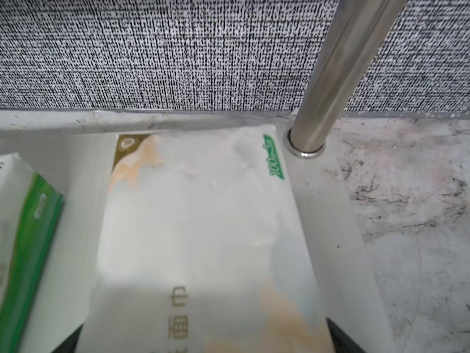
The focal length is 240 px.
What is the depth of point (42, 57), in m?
0.282
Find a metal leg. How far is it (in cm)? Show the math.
Position in the image: (339, 62)
Endpoints: (319, 52), (362, 76)
Size in the image = √((362 − 319)² + (76 − 52)²) = 49 px
Real size ≈ 2.5 cm
Distance from the camera = focal length × real size ÷ size in the image = 240 × 2.5 ÷ 49 = 12.2 cm
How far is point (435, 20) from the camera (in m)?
0.228
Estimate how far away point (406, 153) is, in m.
0.256
